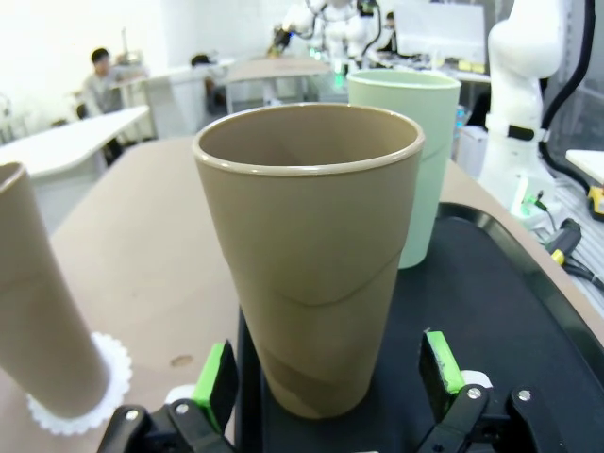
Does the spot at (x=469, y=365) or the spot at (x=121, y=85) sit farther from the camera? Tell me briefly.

It's the spot at (x=121, y=85).

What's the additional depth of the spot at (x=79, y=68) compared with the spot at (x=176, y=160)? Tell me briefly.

By about 2.74 meters.

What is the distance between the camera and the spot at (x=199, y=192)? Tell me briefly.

Approximately 0.45 meters.

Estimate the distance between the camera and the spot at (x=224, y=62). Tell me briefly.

Maybe 2.55 meters.

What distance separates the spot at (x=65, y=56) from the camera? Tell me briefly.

Depth: 3.20 meters.

